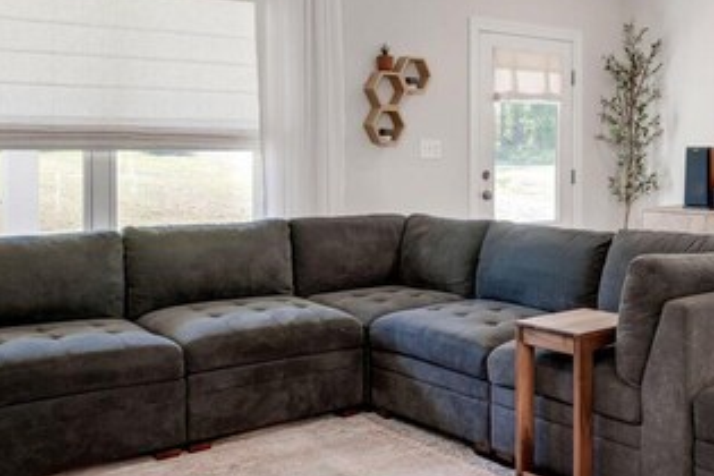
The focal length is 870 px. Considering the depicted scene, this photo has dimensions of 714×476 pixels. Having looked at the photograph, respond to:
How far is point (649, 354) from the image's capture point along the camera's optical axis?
2.69 m

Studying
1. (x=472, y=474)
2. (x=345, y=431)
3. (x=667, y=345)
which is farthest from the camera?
(x=345, y=431)

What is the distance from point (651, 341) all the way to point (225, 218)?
2.72m

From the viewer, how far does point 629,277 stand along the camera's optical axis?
2.77m

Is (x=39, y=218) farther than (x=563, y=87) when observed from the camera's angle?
No

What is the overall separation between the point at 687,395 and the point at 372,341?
5.75 feet

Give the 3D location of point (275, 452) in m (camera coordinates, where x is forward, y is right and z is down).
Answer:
(3.66, -0.31, 0.85)

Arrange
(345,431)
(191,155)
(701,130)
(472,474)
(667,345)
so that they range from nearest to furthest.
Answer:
1. (667,345)
2. (472,474)
3. (345,431)
4. (191,155)
5. (701,130)

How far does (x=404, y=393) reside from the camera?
388 centimetres

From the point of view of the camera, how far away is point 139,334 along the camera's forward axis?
12.2 feet

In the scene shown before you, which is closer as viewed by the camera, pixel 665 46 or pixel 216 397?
pixel 216 397

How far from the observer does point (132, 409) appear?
3569 millimetres

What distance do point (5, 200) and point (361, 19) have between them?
2135 mm

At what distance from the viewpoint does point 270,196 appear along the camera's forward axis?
4.80 m

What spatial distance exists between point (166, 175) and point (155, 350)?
130cm

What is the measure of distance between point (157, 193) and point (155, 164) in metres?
0.15

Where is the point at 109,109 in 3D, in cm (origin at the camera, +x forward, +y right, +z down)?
(442, -118, -63)

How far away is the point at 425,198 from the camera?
18.0 ft

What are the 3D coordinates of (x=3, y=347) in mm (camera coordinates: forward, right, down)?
(3444, -1253, 384)

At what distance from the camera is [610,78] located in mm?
6299

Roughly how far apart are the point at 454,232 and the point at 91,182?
5.90ft

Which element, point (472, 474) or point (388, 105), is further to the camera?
point (388, 105)

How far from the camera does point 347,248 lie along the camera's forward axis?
4.70 m
